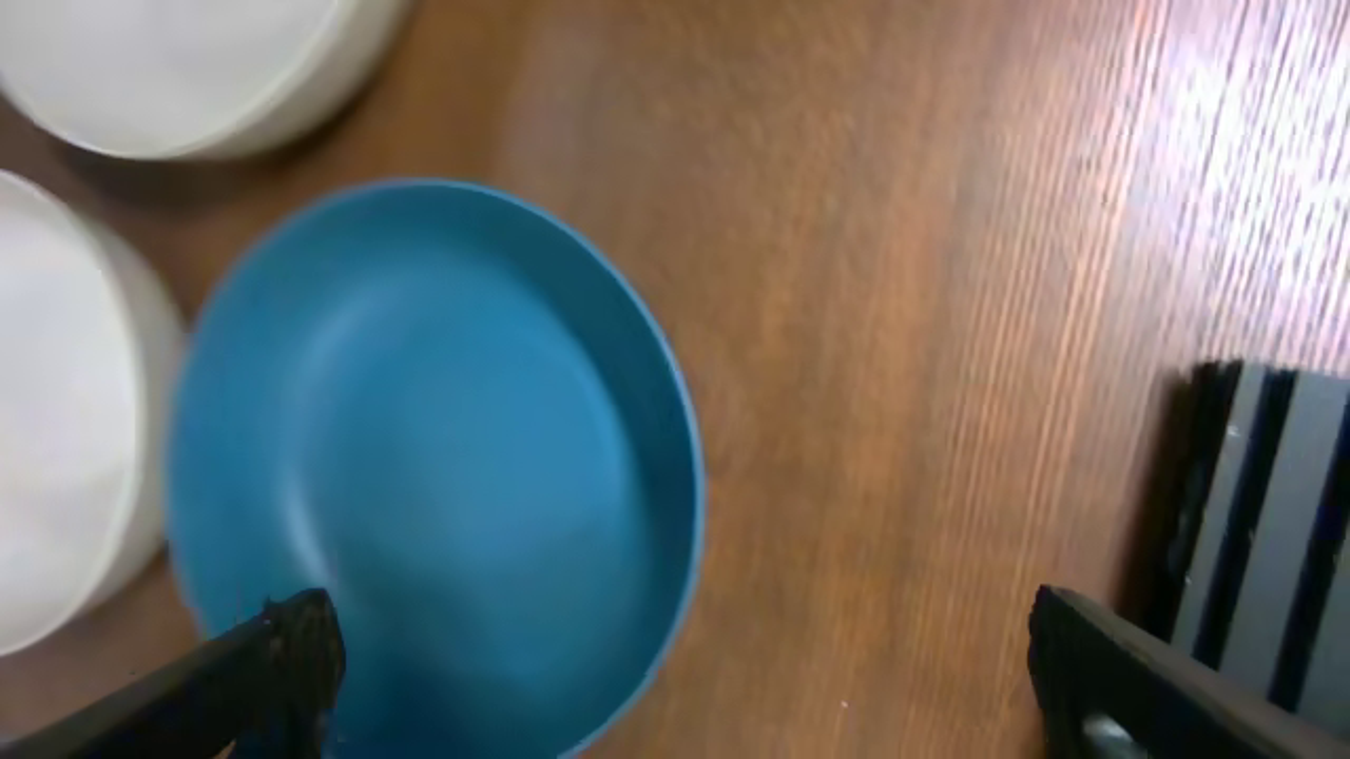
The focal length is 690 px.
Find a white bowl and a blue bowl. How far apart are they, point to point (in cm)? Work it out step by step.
White bowl: at (157, 81), depth ≈ 30.3 cm
Blue bowl: at (433, 450), depth ≈ 27.2 cm
Offset across the image ≈ 21.1 cm
Depth offset = 30.3 - 27.2 = 3.1 cm
Distance = √(offset across the image² + depth offset²) = √(21.1² + 3.1²) = 21.3 cm
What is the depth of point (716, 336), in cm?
25.2
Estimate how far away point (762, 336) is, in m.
0.248
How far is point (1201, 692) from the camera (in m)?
0.064
